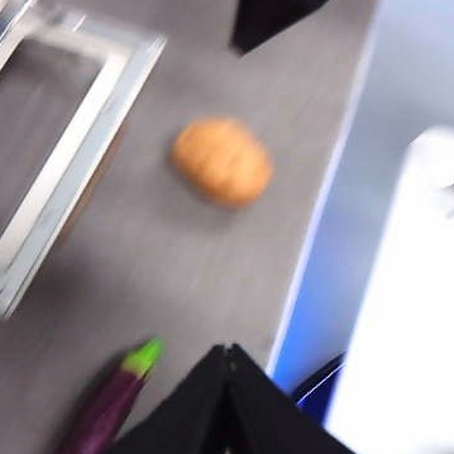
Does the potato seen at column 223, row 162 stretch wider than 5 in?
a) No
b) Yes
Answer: a
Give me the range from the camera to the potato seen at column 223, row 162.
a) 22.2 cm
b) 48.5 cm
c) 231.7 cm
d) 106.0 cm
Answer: b
